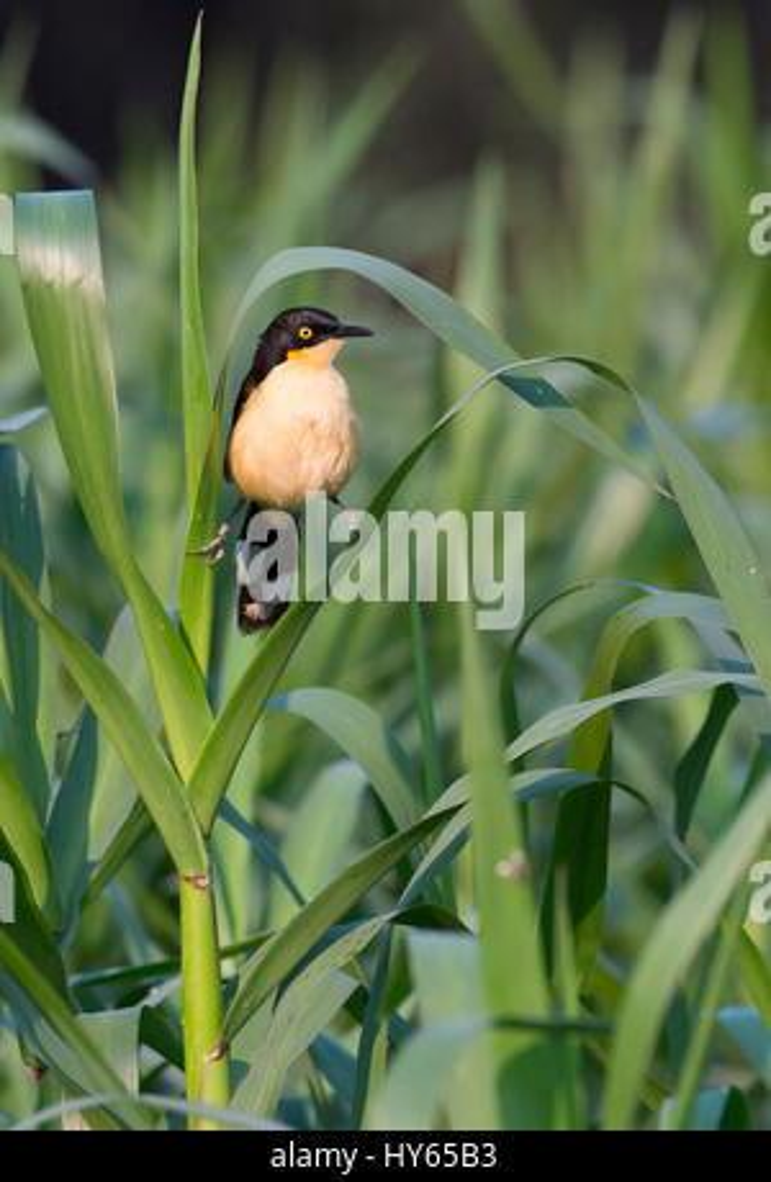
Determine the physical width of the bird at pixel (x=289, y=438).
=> For the bird at pixel (x=289, y=438), the width is 0.2 feet.
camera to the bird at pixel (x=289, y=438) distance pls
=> The z-distance from the camera to the bird at pixel (x=289, y=438) is 4.4 feet.
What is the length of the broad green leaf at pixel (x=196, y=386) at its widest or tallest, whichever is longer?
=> The longest side of the broad green leaf at pixel (x=196, y=386) is approximately 1.1 feet.
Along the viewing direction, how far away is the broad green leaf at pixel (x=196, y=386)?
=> The depth at the broad green leaf at pixel (x=196, y=386) is 4.2 feet.
